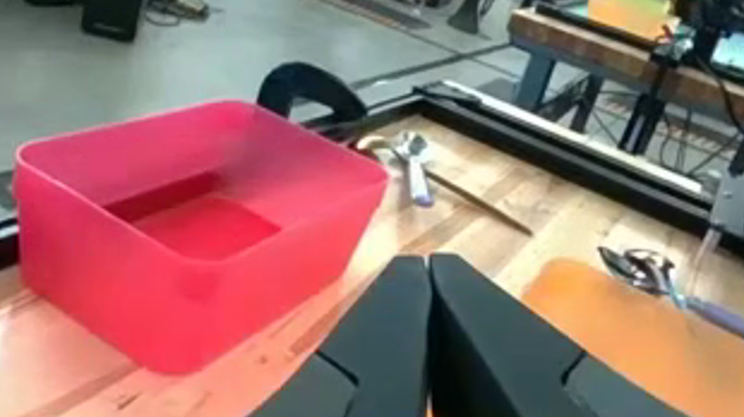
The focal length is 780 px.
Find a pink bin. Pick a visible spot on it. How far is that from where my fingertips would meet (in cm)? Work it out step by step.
Where the fingertips would meet: at (435, 294), depth ≈ 11.0 cm
Pink bin: at (195, 209), depth ≈ 48.8 cm
Forward = object depth - fingertip depth = 48.8 - 11.0 = 37.8 cm
Right of the fingertips ≈ -11.5 cm
Down from the fingertips ≈ 1.3 cm
Straight-line distance = √(forward² + right² + down²) = √(37.8² + (-11.5)² + 1.3²) = 39.5 cm
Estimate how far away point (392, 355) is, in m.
0.074
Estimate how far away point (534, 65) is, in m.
1.883
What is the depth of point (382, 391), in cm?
6.6
